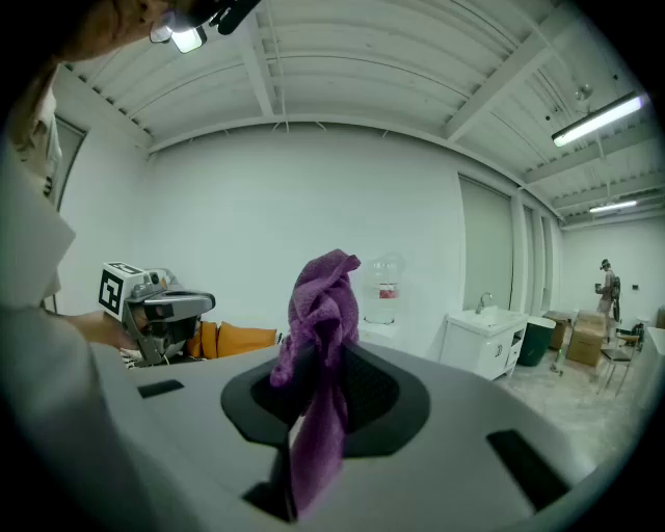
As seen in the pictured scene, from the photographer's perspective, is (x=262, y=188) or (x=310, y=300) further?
(x=262, y=188)

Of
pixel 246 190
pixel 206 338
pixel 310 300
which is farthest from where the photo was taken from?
pixel 246 190

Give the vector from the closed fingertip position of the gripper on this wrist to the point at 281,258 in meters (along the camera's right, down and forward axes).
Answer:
(-0.466, -0.104, 1.270)

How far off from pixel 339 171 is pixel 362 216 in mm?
520

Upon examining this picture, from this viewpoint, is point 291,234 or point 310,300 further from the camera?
point 291,234

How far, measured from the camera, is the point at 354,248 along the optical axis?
1408mm

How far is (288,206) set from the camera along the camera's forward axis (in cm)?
139.5

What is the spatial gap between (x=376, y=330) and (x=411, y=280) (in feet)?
2.259

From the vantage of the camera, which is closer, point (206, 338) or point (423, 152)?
point (206, 338)

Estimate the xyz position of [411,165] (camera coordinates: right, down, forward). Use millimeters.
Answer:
(882, -1100, 1474)

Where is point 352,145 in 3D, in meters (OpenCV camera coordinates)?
(0.211, -1.276, 1.450)

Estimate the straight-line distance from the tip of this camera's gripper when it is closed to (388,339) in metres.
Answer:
1.038

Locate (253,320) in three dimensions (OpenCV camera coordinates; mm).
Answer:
(-762, 540, 1343)

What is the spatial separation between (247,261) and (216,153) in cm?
144.1

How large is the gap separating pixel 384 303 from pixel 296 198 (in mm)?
1197

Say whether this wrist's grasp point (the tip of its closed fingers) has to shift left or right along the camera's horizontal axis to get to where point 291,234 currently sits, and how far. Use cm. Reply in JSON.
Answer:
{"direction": "left", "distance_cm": 37.5}

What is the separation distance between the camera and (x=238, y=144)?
1398mm

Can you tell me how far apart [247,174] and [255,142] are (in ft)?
1.425

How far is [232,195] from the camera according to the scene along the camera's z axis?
4.516ft

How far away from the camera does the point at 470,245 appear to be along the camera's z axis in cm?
158.6

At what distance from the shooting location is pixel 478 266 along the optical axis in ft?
5.240

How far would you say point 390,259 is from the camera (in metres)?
1.061

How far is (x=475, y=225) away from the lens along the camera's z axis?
1615 mm

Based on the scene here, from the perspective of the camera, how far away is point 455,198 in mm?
1489

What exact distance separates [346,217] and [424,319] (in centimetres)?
128.6

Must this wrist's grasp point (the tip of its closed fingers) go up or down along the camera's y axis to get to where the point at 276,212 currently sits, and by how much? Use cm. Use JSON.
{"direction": "up", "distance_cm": 53.8}

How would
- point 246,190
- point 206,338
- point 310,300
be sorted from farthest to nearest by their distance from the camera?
point 246,190, point 206,338, point 310,300
